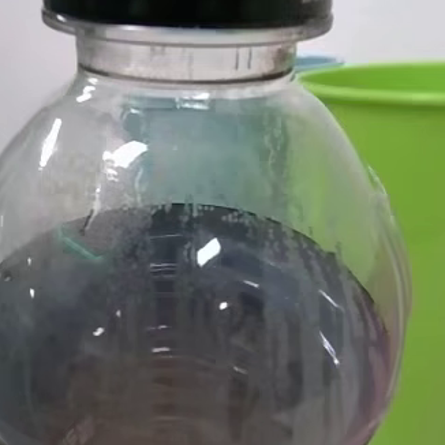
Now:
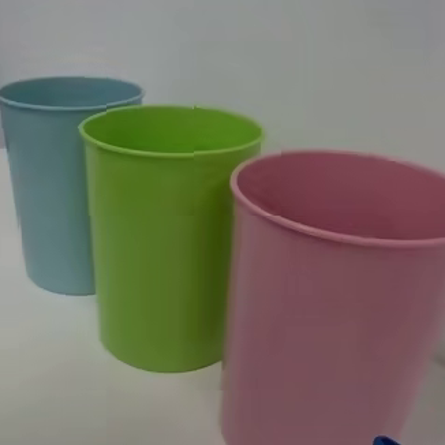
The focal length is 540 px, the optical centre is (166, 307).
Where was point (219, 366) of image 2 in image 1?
out of view
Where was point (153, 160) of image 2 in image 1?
out of view
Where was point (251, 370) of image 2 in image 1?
out of view
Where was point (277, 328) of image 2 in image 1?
out of view
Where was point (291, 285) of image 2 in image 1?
out of view
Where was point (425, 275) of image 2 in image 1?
out of view
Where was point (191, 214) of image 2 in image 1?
out of view
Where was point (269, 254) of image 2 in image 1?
out of view
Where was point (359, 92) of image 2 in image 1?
out of view
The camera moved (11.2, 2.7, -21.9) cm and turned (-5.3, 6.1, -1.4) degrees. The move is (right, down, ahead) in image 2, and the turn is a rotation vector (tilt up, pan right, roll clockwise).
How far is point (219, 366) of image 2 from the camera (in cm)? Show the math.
Same point in image 1: out of view, so can't triangulate
Depth by eye ~ 54.4 cm
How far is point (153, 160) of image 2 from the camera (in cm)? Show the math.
Same point in image 1: out of view, so can't triangulate
Depth by eye ~ 41.0 cm
